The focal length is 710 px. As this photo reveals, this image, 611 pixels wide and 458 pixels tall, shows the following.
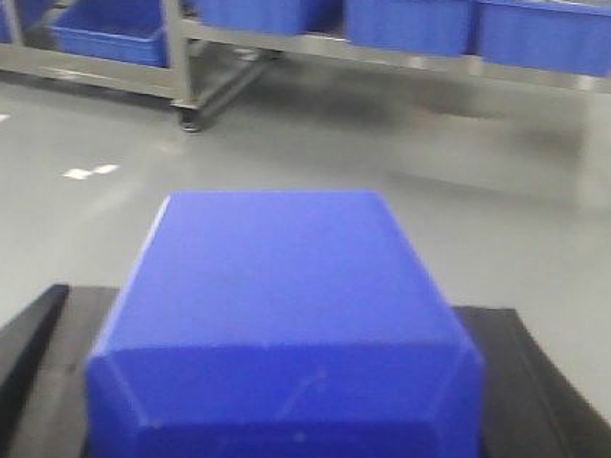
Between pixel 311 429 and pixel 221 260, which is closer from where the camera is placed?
pixel 311 429

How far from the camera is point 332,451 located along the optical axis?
0.251 ft

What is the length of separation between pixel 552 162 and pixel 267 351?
2.157 meters

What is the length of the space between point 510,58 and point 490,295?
59.7 centimetres

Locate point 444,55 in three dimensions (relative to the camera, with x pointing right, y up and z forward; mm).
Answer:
(353, 444, 1836)

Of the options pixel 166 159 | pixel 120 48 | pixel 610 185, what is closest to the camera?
pixel 610 185

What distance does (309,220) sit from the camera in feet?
0.370

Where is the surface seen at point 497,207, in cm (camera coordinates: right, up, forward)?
(50.3, 5.8, 191.7)

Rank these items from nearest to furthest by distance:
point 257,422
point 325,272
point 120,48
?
point 257,422 → point 325,272 → point 120,48

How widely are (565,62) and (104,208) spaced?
48.83 inches

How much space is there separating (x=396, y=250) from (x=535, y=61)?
1.795m

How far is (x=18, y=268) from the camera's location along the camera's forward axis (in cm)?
173.6

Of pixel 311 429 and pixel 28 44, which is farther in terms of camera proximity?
pixel 28 44

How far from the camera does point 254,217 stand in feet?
0.373

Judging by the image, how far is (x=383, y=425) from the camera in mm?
76

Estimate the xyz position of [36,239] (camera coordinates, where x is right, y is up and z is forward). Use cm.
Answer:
(-69.8, -2.7, 183.5)

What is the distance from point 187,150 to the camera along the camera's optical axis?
2.210 meters

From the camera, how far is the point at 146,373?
0.077 meters

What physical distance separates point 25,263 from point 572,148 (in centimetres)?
158.2

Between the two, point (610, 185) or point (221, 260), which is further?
point (610, 185)

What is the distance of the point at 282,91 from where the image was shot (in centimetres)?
256.2

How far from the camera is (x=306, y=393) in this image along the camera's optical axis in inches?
3.06

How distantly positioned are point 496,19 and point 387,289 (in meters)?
1.790
